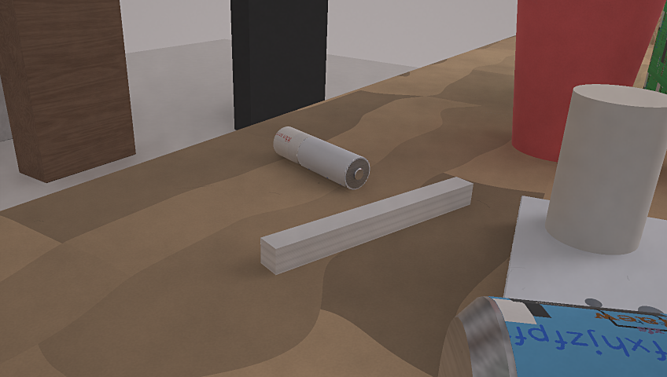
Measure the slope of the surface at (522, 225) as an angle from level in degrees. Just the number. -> 0
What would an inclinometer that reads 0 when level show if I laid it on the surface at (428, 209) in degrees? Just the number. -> 90
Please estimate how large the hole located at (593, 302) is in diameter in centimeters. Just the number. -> 0.5
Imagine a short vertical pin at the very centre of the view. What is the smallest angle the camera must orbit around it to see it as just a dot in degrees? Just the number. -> 67
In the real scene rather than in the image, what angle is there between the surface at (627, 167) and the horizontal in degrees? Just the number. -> 90
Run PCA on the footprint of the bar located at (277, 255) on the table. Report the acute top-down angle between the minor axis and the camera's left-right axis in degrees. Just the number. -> 51
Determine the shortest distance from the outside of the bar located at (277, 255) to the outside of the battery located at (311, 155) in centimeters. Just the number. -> 3.4
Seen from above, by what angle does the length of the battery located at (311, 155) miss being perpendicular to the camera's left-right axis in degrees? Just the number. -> 41
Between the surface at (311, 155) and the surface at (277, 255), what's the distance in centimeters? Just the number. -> 10.3
